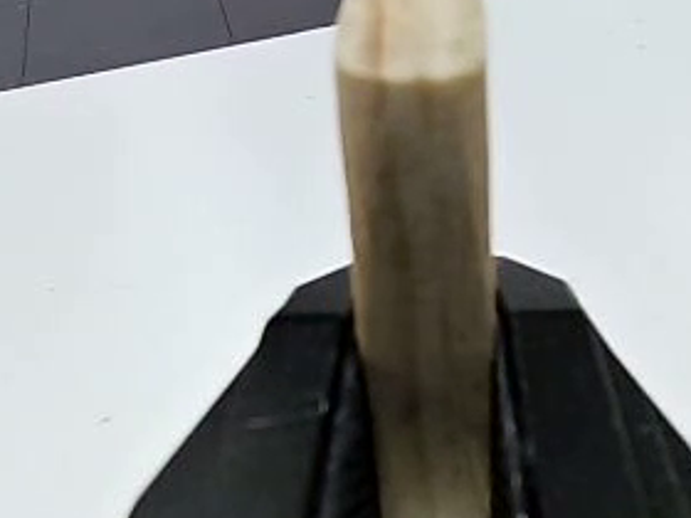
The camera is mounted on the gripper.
Prompt: Depth to point [50, 381], please.
[a] 462 millimetres
[b] 144 millimetres
[c] 827 millimetres
[d] 258 millimetres
Response: [d] 258 millimetres

Prompt: Guess how far point [430, 509] is from the lens.
[a] 80 millimetres
[b] 38 millimetres
Response: [a] 80 millimetres

Prompt: i need the depth for point [652, 102]
[a] 650 millimetres
[b] 321 millimetres
Response: [b] 321 millimetres

Prompt: need distance point [442, 297] to point [50, 381]
[a] 218 millimetres
[b] 413 millimetres
Response: [a] 218 millimetres

Prompt: Is it point [450, 48] or point [80, 329] that's farther from the camera?
[a] point [450, 48]
[b] point [80, 329]
Response: [b] point [80, 329]

